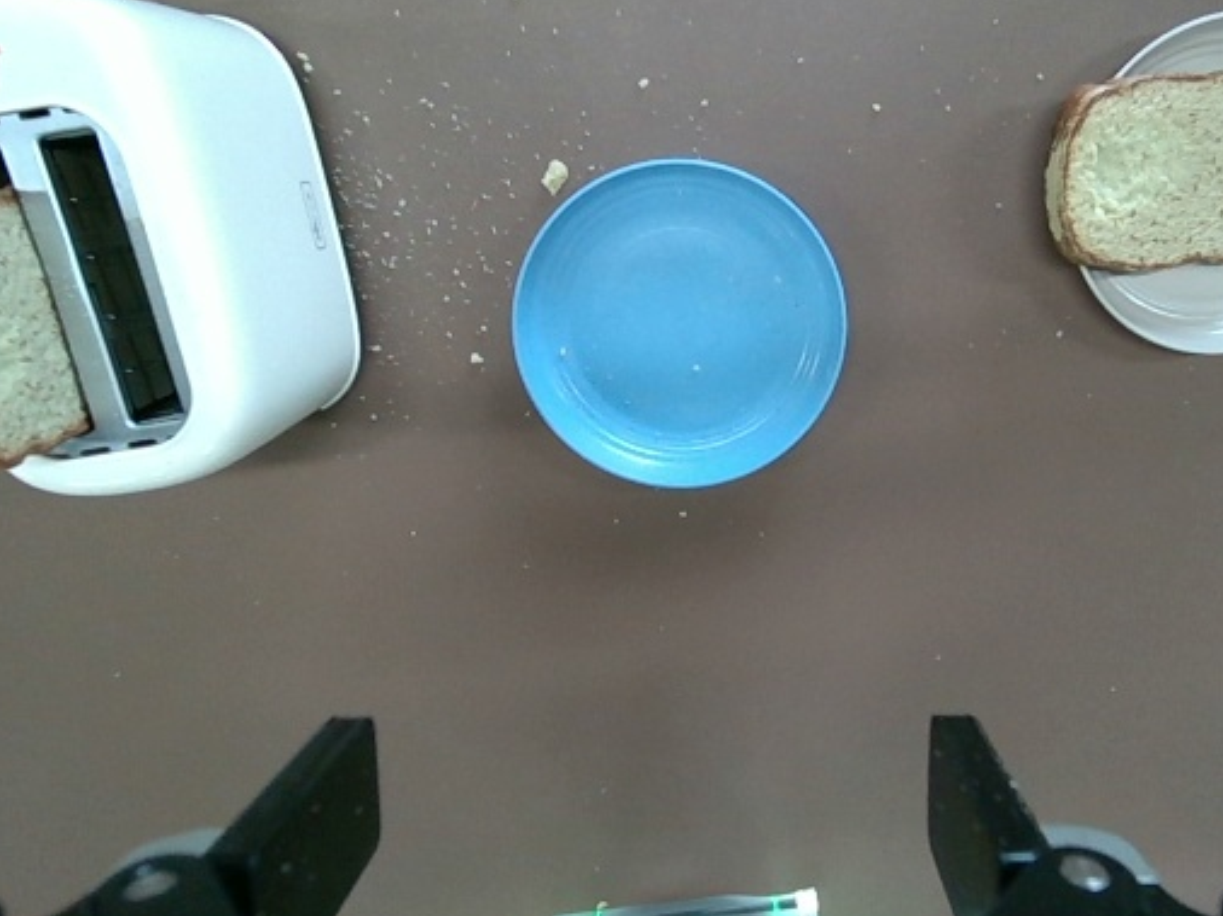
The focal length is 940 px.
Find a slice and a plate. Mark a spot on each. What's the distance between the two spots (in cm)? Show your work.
Slice: at (1161, 155), depth ~ 52.4 cm
Plate: at (677, 288), depth ~ 57.0 cm
Difference across the image ~ 28.2 cm
Depth difference = 57.0 - 52.4 = 4.6 cm
Straight-line distance = sqrt(difference across the image**2 + depth difference**2) = sqrt(28.2**2 + 4.6**2) = 28.6 cm
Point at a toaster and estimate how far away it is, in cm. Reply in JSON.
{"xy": [146, 129], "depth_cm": 39.2}
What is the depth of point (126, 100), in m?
0.388
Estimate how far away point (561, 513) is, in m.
0.610
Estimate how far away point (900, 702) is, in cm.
65.0
